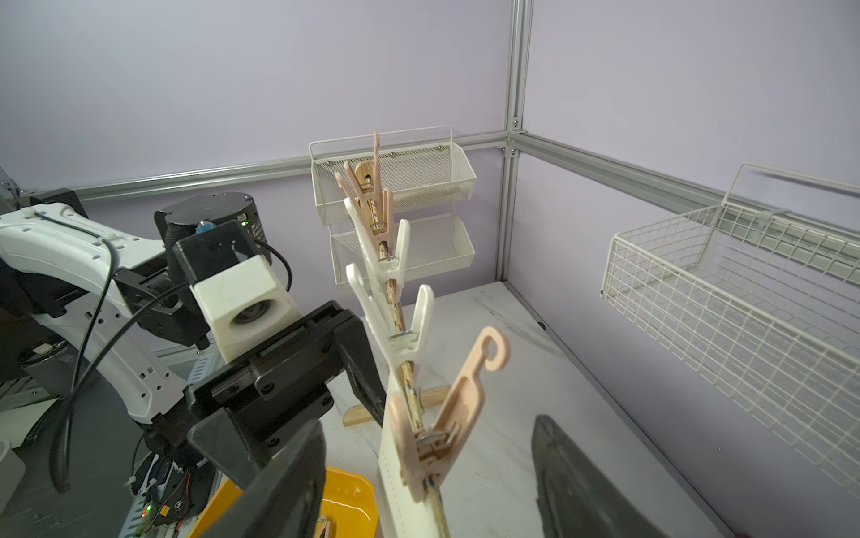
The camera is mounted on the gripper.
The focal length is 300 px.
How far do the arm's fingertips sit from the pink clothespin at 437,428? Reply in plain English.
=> Distance from the claw tips to the pink clothespin at 437,428 is estimated at 1.0 inches.
